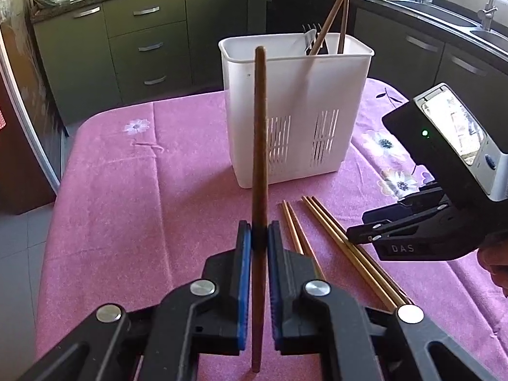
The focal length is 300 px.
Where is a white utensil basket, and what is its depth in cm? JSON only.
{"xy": [294, 111], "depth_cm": 27.9}
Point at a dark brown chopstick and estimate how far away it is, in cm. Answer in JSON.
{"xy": [260, 150], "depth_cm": 11.9}
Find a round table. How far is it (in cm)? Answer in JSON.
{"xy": [144, 189], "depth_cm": 33.5}
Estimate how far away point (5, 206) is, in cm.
113.9
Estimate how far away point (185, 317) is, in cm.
6.7
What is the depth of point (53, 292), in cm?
22.1
